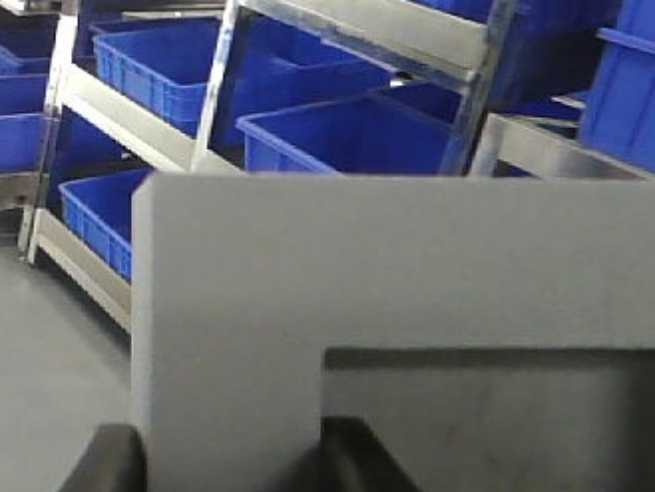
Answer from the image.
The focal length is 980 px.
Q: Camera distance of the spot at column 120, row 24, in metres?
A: 2.46 meters
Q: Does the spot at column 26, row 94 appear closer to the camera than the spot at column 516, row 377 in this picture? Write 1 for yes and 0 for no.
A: 0
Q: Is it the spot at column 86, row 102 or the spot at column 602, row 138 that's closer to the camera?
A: The spot at column 602, row 138
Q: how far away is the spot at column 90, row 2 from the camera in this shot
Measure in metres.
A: 2.43 meters
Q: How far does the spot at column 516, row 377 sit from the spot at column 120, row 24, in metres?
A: 2.46 meters
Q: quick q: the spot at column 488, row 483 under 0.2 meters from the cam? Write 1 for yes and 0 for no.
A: 1
